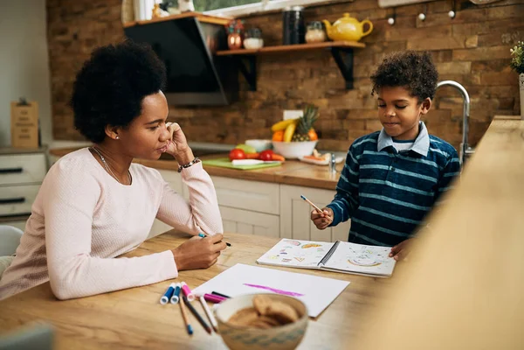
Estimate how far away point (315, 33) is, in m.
2.84
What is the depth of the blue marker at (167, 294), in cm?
105.7
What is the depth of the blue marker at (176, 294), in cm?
105.2
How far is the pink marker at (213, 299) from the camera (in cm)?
103.2
